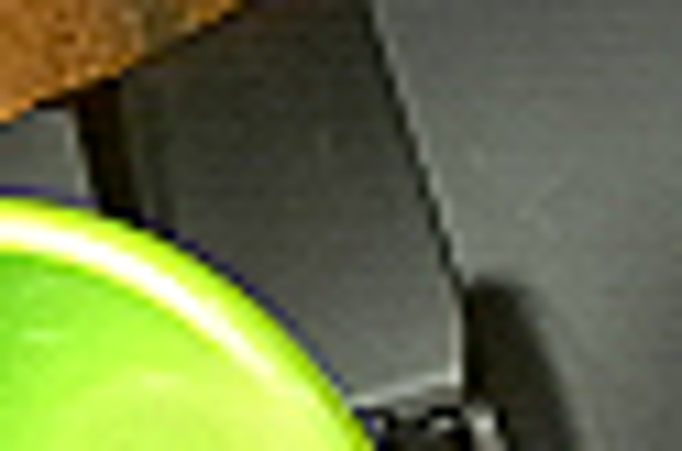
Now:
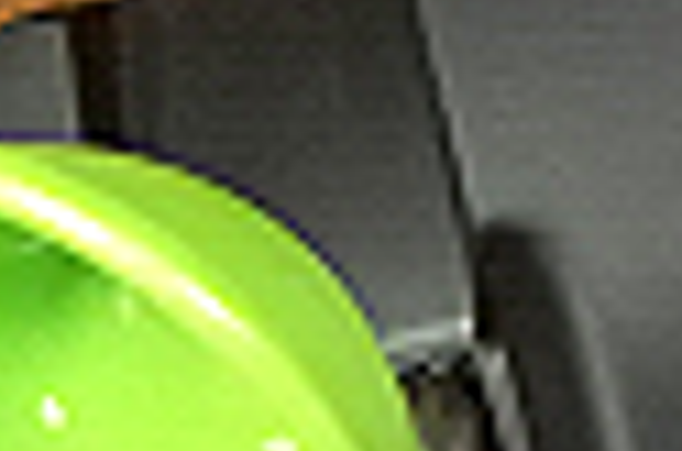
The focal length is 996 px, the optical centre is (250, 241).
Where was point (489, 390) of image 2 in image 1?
[478, 446]
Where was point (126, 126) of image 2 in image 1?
[138, 202]
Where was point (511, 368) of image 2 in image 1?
[499, 428]
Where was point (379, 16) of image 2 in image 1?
[358, 81]
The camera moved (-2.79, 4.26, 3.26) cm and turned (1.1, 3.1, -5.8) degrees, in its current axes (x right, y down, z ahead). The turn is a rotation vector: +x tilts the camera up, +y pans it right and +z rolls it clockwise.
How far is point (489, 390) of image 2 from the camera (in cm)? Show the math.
Match in image 1: (478, 446)
Lens distortion: small
With the camera's turn undone = (478, 446) rotated by (-1.1, -3.1, 5.8) degrees = (400, 483)
Disparity in y = 483 - 390 = 93 px
Pixels from centre = 483 - 241 = 242 px
Depth = (focal length × move down - pixels from centre × move ahead) / disparity = (996 × 4.26 - 242 × 3.26) / 93 = (4242.96 - 788.92) / 93 = 3454.04 / 93 = 37.1 cm
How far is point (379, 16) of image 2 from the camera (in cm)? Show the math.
Match in image 1: (358, 81)
Lens distortion: small
With the camera's turn undone = (358, 81) rotated by (-1.1, -3.1, 5.8) degrees = (318, 110)
Disparity in y = 110 - 16 = 94 px
Pixels from centre = 110 - 241 = -131 px
Depth = (focal length × move down - pixels from centre × move ahead) / disparity = (996 × 4.26 - (-131) × 3.26) / 94 = (4242.96 - (-427.06)) / 94 = 4670.02 / 94 = 49.7 cm
